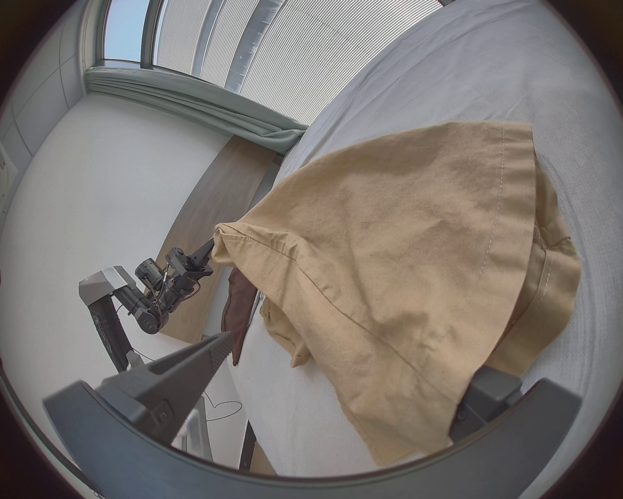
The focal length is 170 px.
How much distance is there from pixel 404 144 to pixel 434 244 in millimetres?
94

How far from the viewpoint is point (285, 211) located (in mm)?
248

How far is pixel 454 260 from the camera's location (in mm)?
94

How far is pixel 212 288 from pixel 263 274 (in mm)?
835

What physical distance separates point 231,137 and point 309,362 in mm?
1544

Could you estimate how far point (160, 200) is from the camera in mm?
822

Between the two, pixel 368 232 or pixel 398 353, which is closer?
pixel 398 353

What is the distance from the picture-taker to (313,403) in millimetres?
148

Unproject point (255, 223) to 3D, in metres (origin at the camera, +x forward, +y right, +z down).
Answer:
(0.279, -0.096, -0.044)

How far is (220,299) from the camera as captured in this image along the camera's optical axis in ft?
2.884

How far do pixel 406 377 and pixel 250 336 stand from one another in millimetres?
416

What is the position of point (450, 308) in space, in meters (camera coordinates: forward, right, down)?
(0.086, 0.090, 0.038)

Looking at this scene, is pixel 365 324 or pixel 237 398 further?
pixel 237 398

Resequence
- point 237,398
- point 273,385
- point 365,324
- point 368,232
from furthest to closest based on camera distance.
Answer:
1. point 237,398
2. point 273,385
3. point 368,232
4. point 365,324

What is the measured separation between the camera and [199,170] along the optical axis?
99.6 centimetres

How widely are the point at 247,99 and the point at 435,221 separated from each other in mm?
1350

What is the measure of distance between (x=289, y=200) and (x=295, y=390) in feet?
0.867

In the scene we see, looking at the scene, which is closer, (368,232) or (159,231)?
(368,232)

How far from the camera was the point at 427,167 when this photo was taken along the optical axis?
0.125 m

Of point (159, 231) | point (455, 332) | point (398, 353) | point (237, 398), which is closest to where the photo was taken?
point (455, 332)

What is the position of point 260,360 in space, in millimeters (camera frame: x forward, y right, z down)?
(301, -106, 229)

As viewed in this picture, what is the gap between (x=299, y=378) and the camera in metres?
0.186

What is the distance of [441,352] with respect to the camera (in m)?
0.080
